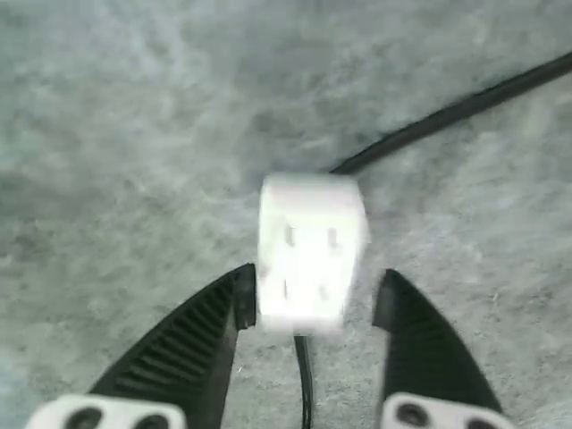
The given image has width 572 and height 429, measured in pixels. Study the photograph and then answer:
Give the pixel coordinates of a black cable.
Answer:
(447, 113)

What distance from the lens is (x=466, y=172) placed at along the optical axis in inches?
5.26

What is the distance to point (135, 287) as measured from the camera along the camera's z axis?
6.02 inches

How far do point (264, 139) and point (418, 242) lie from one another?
70 millimetres

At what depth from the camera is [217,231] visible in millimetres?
141

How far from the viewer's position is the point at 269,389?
7.70 inches

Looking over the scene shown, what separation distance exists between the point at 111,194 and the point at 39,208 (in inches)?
0.96

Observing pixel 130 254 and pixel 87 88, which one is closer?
pixel 87 88

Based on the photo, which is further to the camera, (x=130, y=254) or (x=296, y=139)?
(x=130, y=254)

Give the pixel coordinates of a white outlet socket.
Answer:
[308,254]

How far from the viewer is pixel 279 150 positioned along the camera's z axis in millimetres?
125

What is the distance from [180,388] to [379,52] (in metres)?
0.10

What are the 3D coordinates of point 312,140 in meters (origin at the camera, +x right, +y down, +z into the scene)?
(0.005, -0.023, 0.124)

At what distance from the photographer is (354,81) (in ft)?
0.38

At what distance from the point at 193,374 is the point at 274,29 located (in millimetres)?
86

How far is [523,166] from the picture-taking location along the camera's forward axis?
0.13m

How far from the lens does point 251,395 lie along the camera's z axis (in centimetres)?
19.8

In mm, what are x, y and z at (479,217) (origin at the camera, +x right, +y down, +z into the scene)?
(66, 1, 145)
